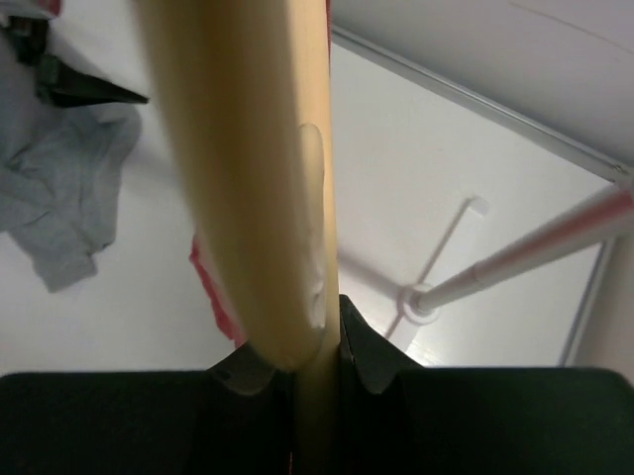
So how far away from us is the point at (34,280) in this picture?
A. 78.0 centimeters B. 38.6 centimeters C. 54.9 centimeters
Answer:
C. 54.9 centimeters
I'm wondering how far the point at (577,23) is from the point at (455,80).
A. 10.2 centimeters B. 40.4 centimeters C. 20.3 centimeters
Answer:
C. 20.3 centimeters
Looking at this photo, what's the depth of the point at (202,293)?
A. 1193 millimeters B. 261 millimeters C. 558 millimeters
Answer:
C. 558 millimeters
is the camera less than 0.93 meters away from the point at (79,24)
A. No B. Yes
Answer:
B. Yes
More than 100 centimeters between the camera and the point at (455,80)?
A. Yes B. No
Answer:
B. No
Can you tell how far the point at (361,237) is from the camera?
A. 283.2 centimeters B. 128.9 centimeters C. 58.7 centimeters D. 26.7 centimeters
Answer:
C. 58.7 centimeters
